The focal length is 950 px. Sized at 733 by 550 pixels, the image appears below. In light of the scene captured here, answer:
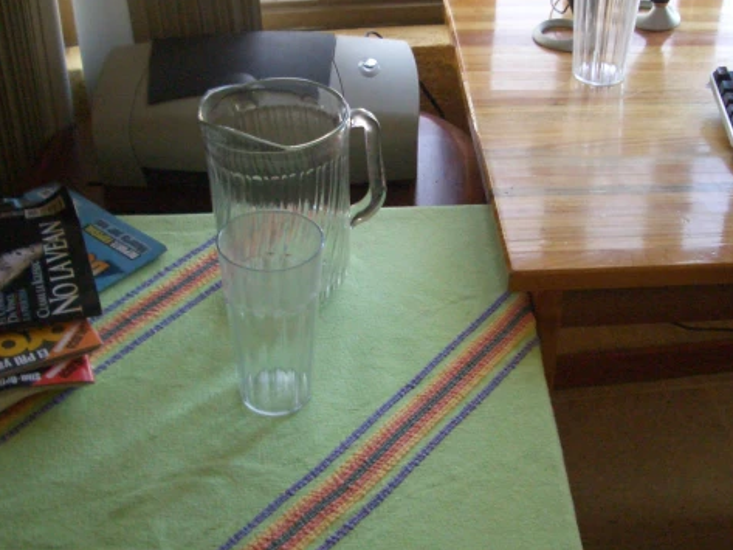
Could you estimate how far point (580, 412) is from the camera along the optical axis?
1665 millimetres

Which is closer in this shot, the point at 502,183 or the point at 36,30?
the point at 502,183

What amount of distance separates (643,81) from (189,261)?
0.61 metres

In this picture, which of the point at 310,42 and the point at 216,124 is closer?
the point at 216,124

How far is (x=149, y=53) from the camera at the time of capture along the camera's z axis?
1.33 metres

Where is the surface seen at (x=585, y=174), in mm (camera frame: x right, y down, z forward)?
(224, -103, 968)

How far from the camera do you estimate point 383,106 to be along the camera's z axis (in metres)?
1.22

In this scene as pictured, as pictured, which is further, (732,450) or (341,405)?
(732,450)

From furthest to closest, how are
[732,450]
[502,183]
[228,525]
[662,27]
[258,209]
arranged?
1. [732,450]
2. [662,27]
3. [502,183]
4. [258,209]
5. [228,525]

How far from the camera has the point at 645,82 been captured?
3.82 feet

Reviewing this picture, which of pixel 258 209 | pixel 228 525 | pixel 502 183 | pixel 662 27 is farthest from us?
pixel 662 27

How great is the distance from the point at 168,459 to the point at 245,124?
315 millimetres

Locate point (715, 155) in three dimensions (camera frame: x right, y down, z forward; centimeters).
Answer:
(37, -13, 100)

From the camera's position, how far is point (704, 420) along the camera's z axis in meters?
1.65

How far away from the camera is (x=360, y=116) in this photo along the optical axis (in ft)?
2.81

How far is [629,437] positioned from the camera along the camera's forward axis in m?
1.62

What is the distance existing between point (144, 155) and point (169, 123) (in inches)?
2.1

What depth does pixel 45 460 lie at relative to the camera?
71 centimetres

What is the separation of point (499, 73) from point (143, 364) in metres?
0.63

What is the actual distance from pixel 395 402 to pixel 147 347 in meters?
0.22

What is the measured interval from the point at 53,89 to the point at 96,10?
0.45 feet

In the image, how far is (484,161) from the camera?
1.00 metres

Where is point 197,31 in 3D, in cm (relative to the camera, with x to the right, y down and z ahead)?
(-26, -38, 150)
